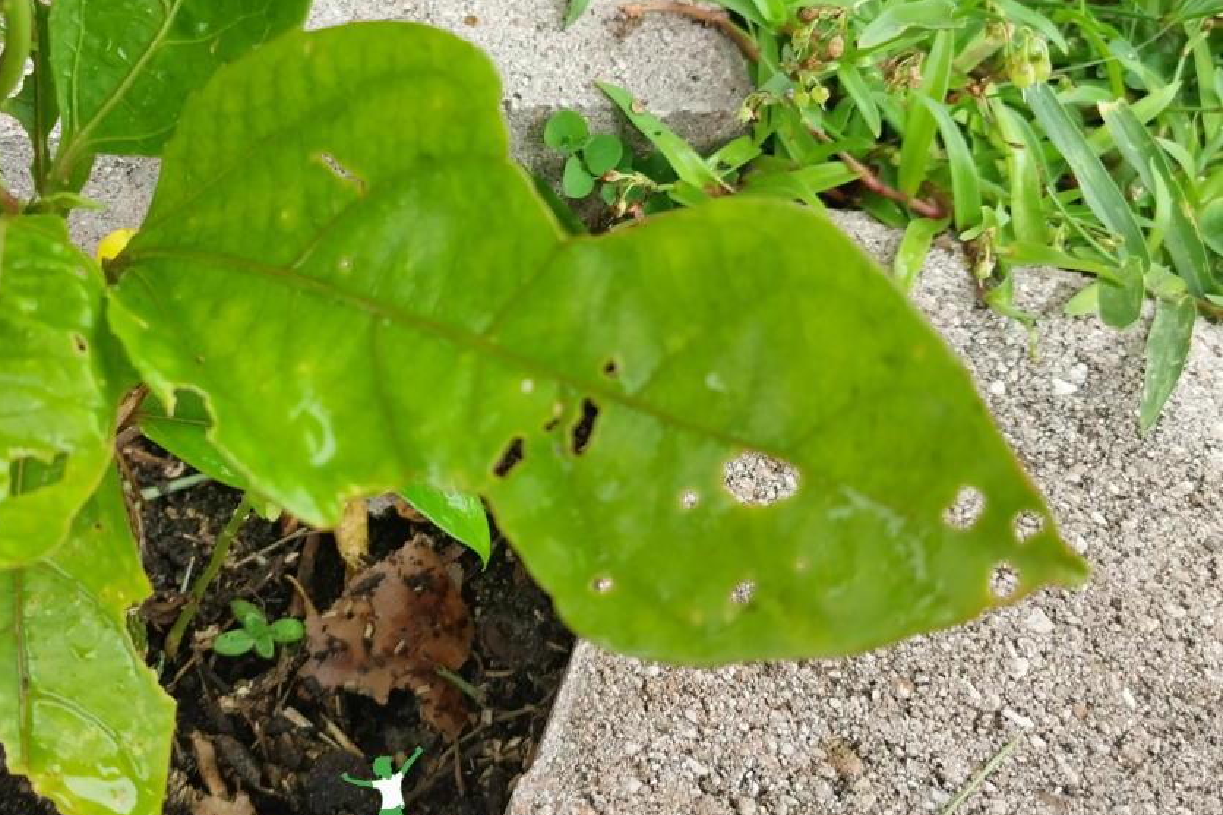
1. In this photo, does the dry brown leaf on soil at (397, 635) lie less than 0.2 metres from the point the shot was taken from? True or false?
false
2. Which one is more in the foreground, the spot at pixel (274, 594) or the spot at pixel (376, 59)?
Going with the spot at pixel (376, 59).
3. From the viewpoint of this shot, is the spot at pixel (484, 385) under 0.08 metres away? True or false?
false
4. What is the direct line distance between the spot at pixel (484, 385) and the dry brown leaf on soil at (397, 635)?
About 0.172 metres, straight-line.
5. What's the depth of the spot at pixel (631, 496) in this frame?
Roughly 0.186 metres.
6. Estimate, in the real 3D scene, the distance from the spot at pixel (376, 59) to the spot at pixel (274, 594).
It's about 0.192 metres.
